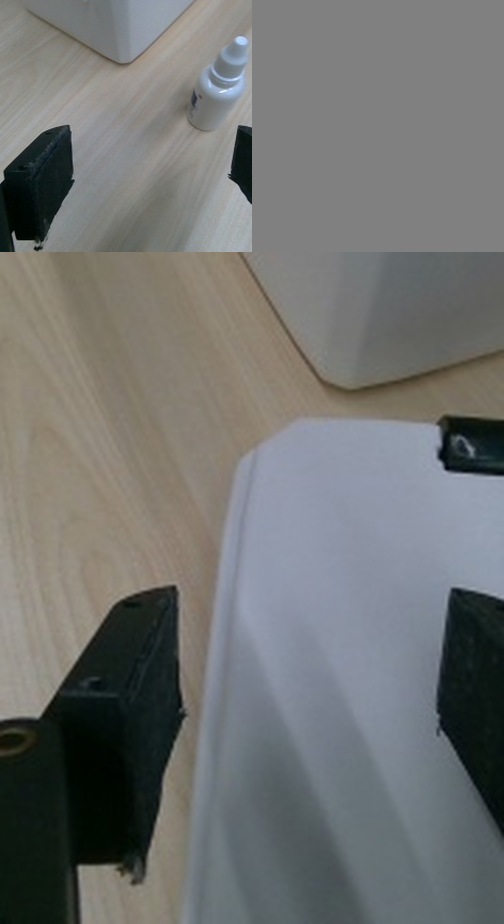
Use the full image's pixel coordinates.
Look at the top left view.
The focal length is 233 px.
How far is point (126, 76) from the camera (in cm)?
22.0
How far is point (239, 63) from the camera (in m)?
0.129
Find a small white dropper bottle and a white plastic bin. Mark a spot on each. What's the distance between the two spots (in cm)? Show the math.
Small white dropper bottle: pixel (217, 92), depth ≈ 14.8 cm
White plastic bin: pixel (120, 28), depth ≈ 17.8 cm
Difference across the image ≈ 8.3 cm
Depth difference = 17.8 - 14.8 = 3.0 cm
Straight-line distance = sqrt(difference across the image^2 + depth difference^2) = sqrt(8.3^2 + 3.0^2) = 8.8 cm
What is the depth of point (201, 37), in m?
0.236
